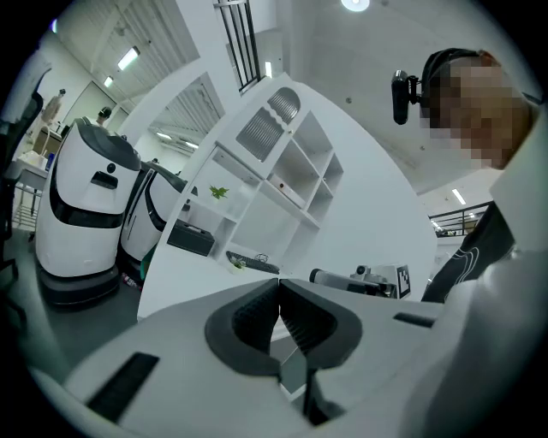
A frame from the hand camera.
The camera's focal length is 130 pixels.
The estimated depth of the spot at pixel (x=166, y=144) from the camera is 4.04m.
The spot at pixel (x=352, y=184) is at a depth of 1.32m.
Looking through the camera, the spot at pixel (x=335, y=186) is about 1.13m away.
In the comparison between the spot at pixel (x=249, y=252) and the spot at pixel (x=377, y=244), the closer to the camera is the spot at pixel (x=249, y=252).
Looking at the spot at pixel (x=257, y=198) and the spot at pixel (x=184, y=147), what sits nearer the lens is the spot at pixel (x=257, y=198).
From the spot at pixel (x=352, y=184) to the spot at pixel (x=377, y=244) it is 0.72m.
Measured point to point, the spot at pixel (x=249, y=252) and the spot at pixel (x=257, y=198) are 0.59m apart.
